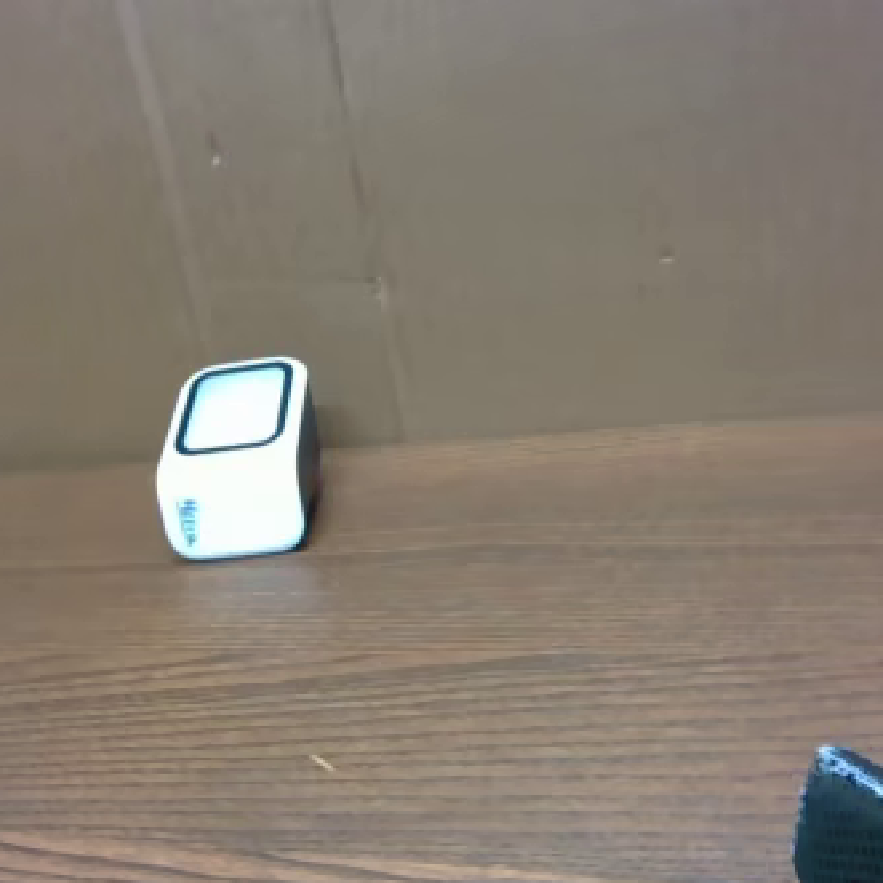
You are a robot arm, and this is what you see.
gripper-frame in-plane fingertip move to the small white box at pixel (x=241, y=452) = left by 8 centimeters / down by 14 centimeters
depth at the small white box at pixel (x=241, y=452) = 53 centimeters
